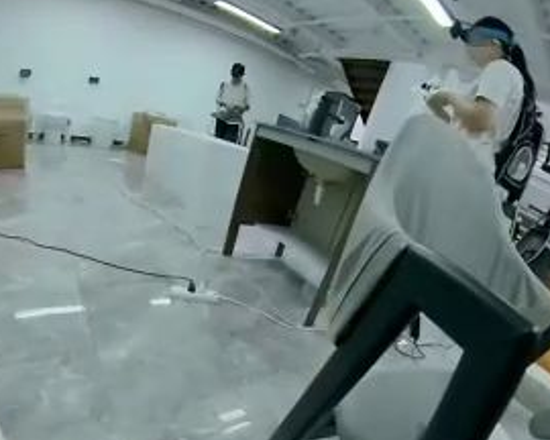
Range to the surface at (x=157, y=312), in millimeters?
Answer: Approximately 1104mm
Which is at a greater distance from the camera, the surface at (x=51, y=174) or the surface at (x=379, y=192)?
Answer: The surface at (x=51, y=174)
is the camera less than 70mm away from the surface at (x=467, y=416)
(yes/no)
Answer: No
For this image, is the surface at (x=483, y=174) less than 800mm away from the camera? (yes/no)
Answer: Yes
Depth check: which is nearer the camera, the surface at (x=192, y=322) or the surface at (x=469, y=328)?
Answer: The surface at (x=469, y=328)
